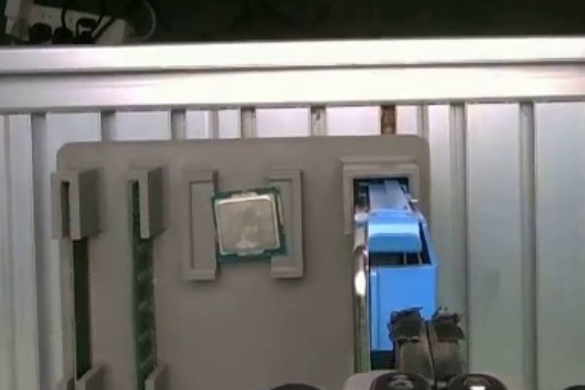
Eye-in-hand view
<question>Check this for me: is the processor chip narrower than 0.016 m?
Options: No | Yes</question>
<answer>No</answer>
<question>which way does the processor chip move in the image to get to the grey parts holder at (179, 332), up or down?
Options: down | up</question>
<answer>down</answer>
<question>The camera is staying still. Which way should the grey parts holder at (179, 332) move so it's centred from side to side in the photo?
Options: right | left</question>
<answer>right</answer>
